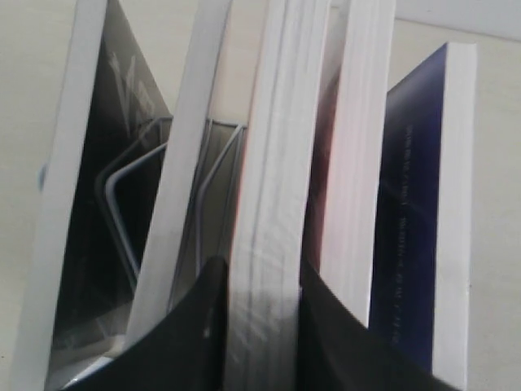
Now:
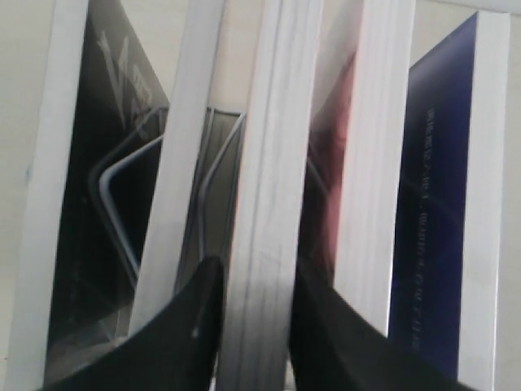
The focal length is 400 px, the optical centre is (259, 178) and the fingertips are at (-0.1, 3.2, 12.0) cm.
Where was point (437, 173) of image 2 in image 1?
[415, 182]
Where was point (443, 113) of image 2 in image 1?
[419, 129]
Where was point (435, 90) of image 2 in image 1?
[413, 109]
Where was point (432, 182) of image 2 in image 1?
[410, 190]
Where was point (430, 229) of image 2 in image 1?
[409, 232]
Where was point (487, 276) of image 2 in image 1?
[458, 275]
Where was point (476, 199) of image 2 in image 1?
[447, 204]
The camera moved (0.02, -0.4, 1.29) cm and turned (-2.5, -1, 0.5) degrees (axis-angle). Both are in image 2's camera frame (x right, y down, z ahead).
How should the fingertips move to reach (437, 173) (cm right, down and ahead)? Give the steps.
Match in image 1: (415, 182)
Lens distortion: small
Without the rotation = (415, 182) rotated by (2.5, 1, -0.5) degrees = (423, 163)
Parallax in x = 423 − 437 = -14 px
Pixels from centre = 423 − 259 = 164 px
Depth = (focal length × move right − pixels from centre × move ahead) / parallax = (400 × 0.02 − 164 × 1.29) / (-14) = (8 − 211.56) / (-14) = -203.56 / (-14) = 14.5 cm
Right of the camera = (x − centre x) × depth / focal length = (437 − 259) × 14.5 / 400 = 6.5 cm
Down from the camera = (y − centre y) × depth / focal length = (173 − 178) × 14.5 / 400 = -0.2 cm
Offset = (right, down, depth) − fingertips = (6.5, -0.2, 14.5) − (-0.1, 3.2, 12.0) = (6.6, -3.4, 2.5) cm
Would closing now pinch that exact spot? no
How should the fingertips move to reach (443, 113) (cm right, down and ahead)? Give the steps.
Match in image 1: (419, 129)
Lens distortion: small
Without the rotation = (419, 129) rotated by (2.5, 1, -0.5) degrees = (428, 109)
Parallax in x = 428 − 443 = -15 px
Pixels from centre = 428 − 259 = 169 px
Depth = (focal length × move right − pixels from centre × move ahead) / parallax = (400 × 0.02 − 169 × 1.29) / (-15) = (8 − 218.01) / (-15) = -210.01 / (-15) = 14.0 cm
Right of the camera = (x − centre x) × depth / focal length = (443 − 259) × 14.0 / 400 = 6.4 cm
Down from the camera = (y − centre y) × depth / focal length = (113 − 178) × 14.0 / 400 = -2.3 cm
Offset = (right, down, depth) − fingertips = (6.4, -2.3, 14.0) − (-0.1, 3.2, 12.0) = (6.5, -5.5, 2.0) cm
Would closing now pinch that exact spot? no
